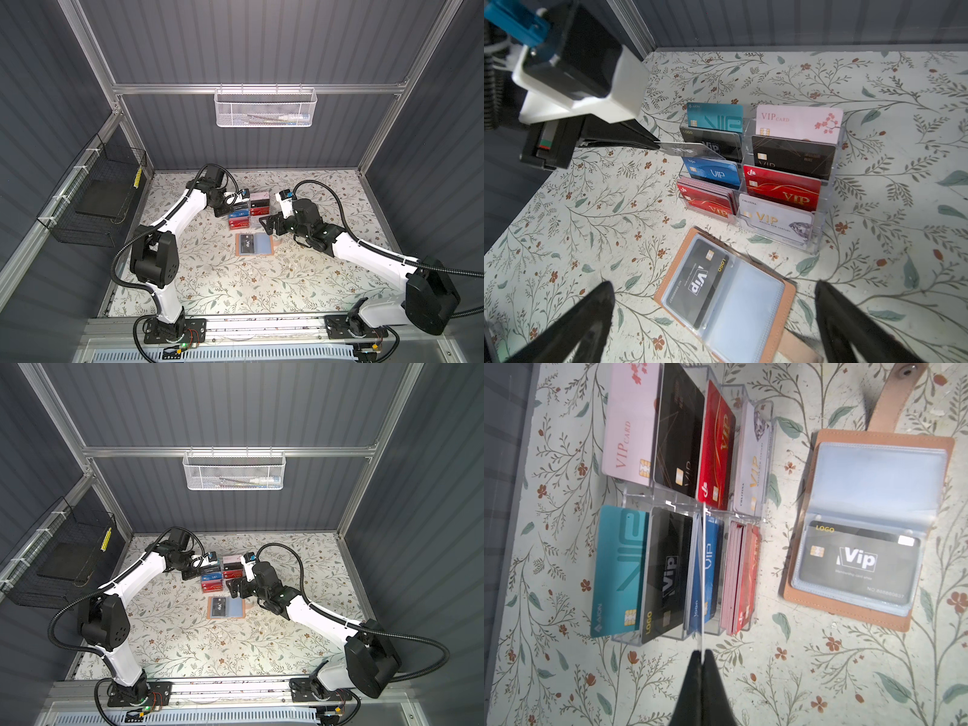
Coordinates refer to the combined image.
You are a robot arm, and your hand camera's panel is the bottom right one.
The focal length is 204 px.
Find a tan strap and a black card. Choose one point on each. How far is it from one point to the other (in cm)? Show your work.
Tan strap: pixel (895, 397), depth ≈ 17.5 cm
Black card: pixel (858, 565), depth ≈ 18.2 cm
Offset across the image ≈ 13.8 cm
Depth offset = 18.2 - 17.5 = 0.7 cm
Straight-line distance = sqrt(offset across the image^2 + depth offset^2) = sqrt(13.8^2 + 0.7^2) = 13.8 cm
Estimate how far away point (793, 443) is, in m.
0.21
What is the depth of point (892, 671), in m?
0.19
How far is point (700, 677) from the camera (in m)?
0.07
